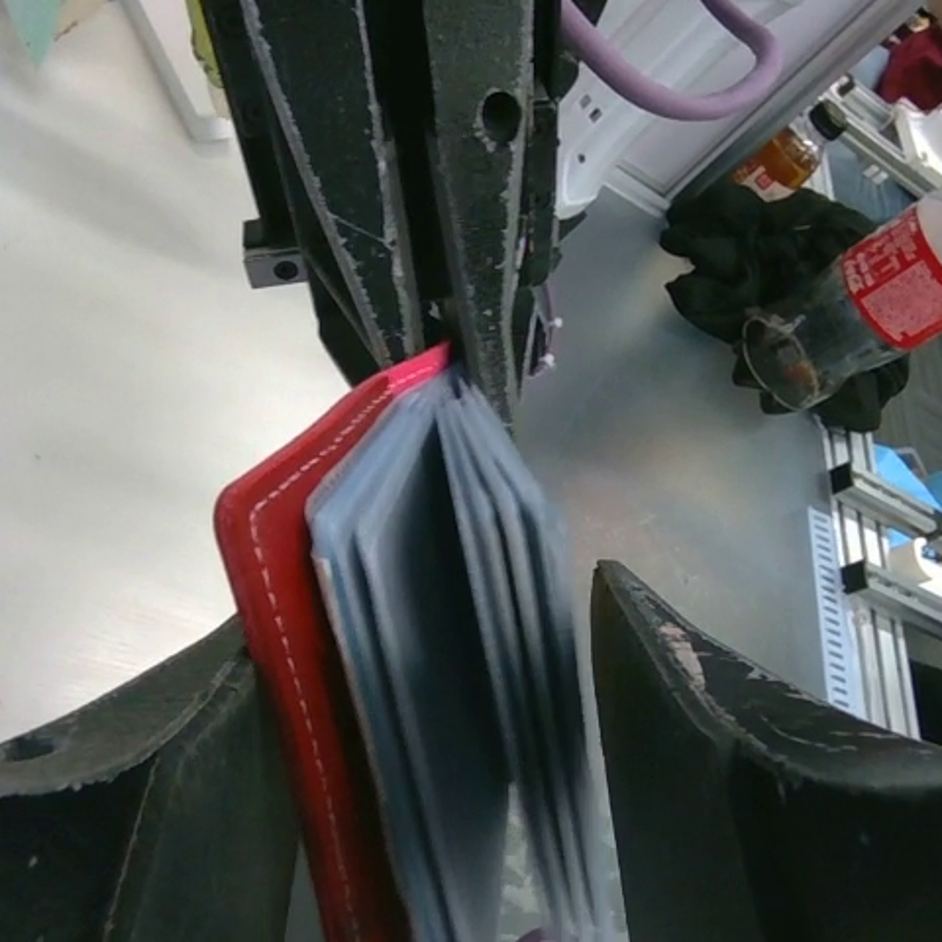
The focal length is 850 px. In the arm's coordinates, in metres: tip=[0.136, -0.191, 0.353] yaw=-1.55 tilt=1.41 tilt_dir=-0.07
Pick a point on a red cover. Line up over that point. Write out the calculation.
Red cover: pixel (265, 499)
Where the gripper would land: (118, 809)
Offset right in the image ≈ -0.043 m, after correcting for the viewing angle (in raw pixels, the point is right of the landing spot)
Offset up in the image ≈ -0.008 m, after correcting for the viewing angle (in raw pixels, the point is above the landing spot)
Image right, in the arm's axes = (cos(yaw), sin(yaw)) = (cos(-1.55), sin(-1.55)) = (0.021, -1.000)
Image up, in the arm's axes = (-sin(yaw), cos(yaw)) = (1.000, 0.021)
Move = offset right · image right + offset up · image up = -0.043 · (0.021, -1.000) + (-0.008) · (1.000, 0.021) = (-0.009, 0.043) m
New position = tip + move = (0.136, -0.191) + (-0.009, 0.043) = (0.127, -0.148) m
Distance to move = √((-0.009)² + 0.043²) = 0.044 m
Lined up before the move (within 0.02 m)? 0.044 ≥ 0.02, so no
